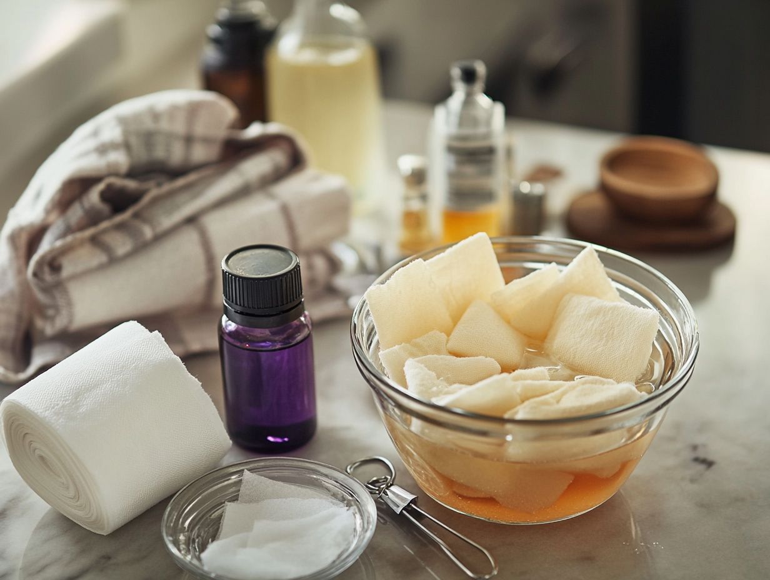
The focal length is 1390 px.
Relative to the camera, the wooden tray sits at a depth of 76 cm.
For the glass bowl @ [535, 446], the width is 12 cm.
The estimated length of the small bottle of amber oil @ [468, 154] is 9 cm.
